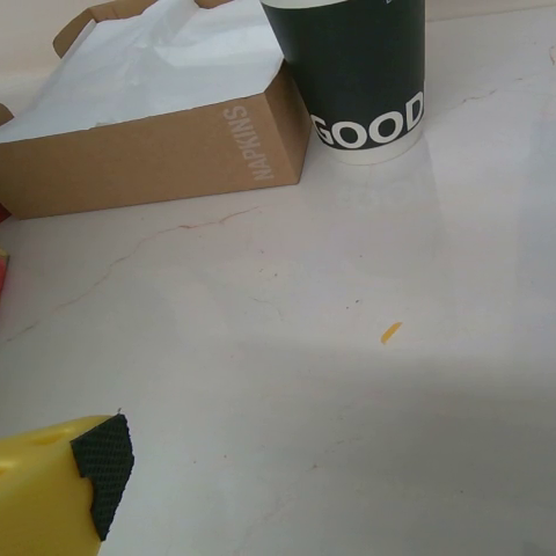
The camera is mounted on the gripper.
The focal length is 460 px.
Q: If the hand keeps moving straight where it points, how far until the fingertips are level with the cup at pixel (x=352, y=51)? A rough figure will do.
A: The cup at pixel (x=352, y=51) lies ahead of the gripper tips, along the gripper axis, by 16 cm.
Q: quick one: wrist camera frame, up or down for the fingers to point at the cup at pixel (x=352, y=51)
A: To aim directly at the cup at pixel (x=352, y=51), the end effector must shift, in its own camera frame, up.
